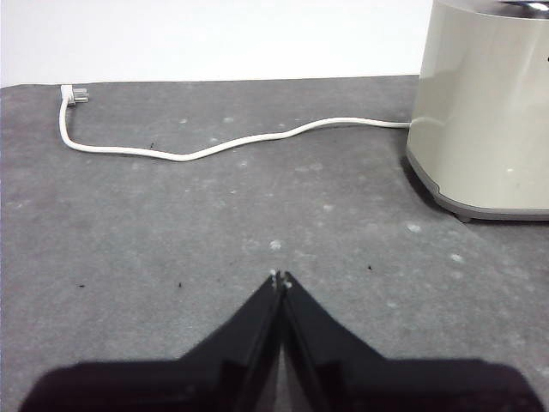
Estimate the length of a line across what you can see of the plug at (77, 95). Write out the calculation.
Actual size ≈ 4.1 cm
Edges: (62, 95), (88, 95)
Apparent size = 88 - 62 = 26 px
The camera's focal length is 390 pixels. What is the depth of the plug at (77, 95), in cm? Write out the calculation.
Depth = focal length * actual size / apparent size = 390 * 4.1 / 26 = 61.5 cm
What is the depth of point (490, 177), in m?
0.317
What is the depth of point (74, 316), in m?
0.270
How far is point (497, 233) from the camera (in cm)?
34.2
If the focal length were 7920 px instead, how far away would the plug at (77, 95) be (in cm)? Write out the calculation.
Depth = focal length * actual size / apparent size = 7920 * 4.1 / 26 = 1248.9 cm
